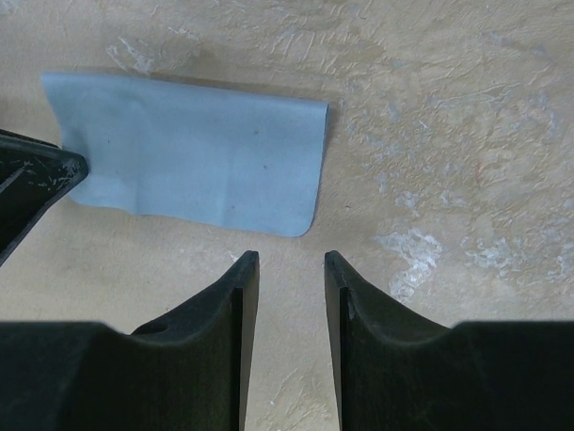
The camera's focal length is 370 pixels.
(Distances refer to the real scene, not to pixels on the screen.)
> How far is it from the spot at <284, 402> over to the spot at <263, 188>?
4.9 in
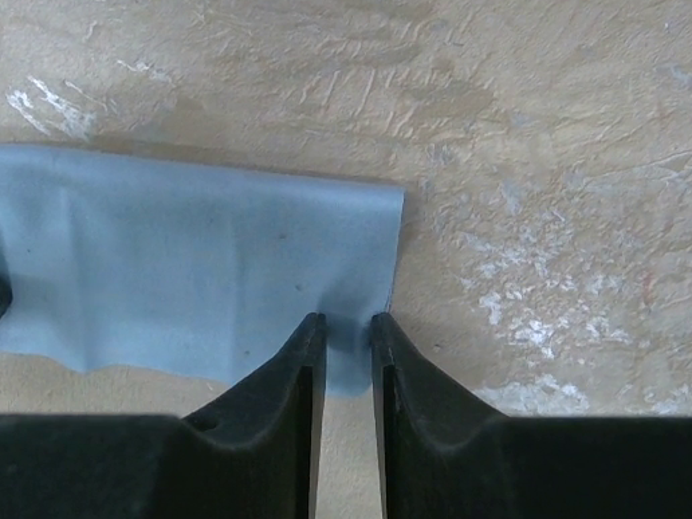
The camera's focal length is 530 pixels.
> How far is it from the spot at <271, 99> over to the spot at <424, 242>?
2.2 in
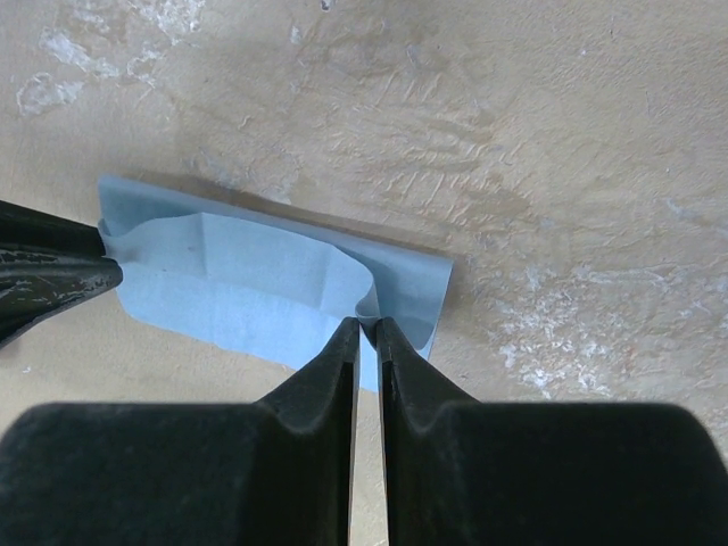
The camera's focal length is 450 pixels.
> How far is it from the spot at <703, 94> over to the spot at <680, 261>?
2.0 in
